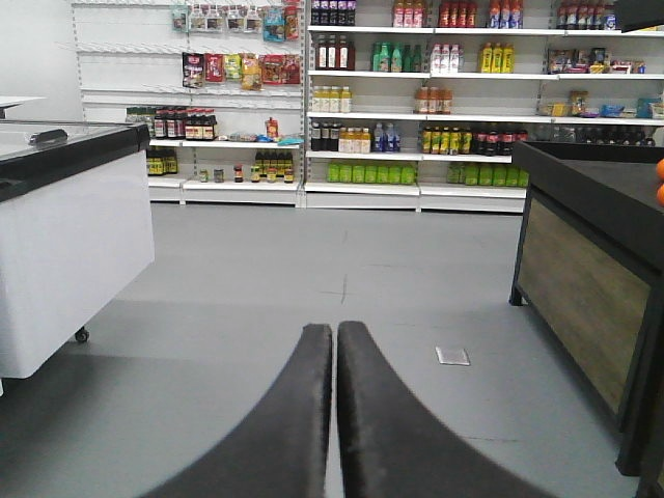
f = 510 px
How far does the spot at 218,184 lie from the point of view of this shot, in meters? No need to be exact.
4.0
The spot at 333,141: less than 2.5 metres from camera?
no
Please report the distance between the lens and the spot at 505,362. Answer in meters. No need to be exact.
1.9
Report the depth value at the spot at 611,121. Answer in meters. No need to be exact.
3.7
If you measured from the camera, would the spot at 293,287 or the spot at 416,349 be closer?
spot at 416,349
How far from the camera would you say the spot at 520,275 is, in meters? No need to be exact.
2.3
how far between the spot at 416,349 and the spot at 333,141
Answer in meters. No need to be exact.
2.3
